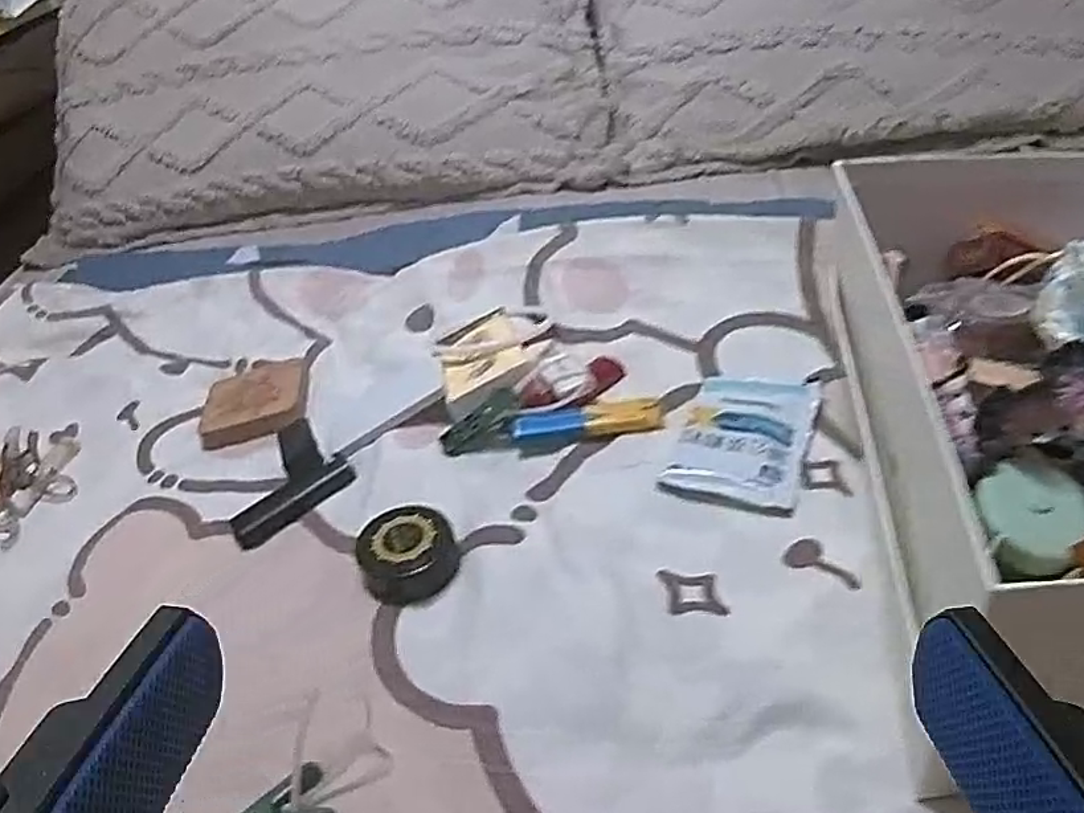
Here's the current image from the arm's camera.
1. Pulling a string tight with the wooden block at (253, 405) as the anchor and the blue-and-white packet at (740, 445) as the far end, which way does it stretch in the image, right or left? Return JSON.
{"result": "right"}
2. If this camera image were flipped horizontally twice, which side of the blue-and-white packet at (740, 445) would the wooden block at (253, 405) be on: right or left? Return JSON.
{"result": "left"}
